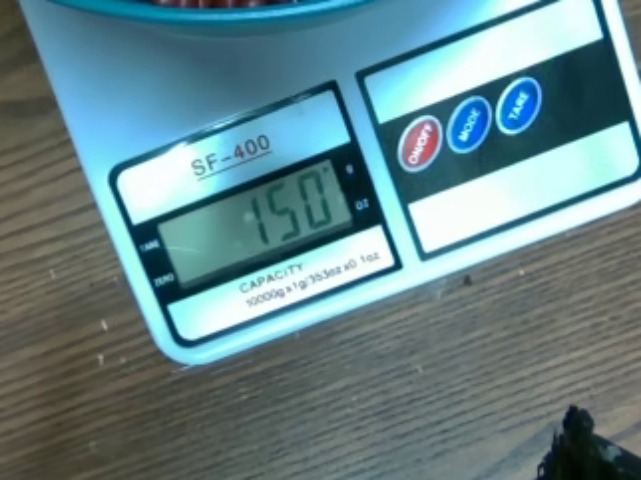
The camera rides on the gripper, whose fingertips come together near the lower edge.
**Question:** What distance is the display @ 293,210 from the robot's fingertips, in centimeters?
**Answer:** About 10 cm.

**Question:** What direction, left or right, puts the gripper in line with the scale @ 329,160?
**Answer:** That's right.

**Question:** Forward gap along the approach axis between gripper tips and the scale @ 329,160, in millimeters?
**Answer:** Around 99 mm forward.

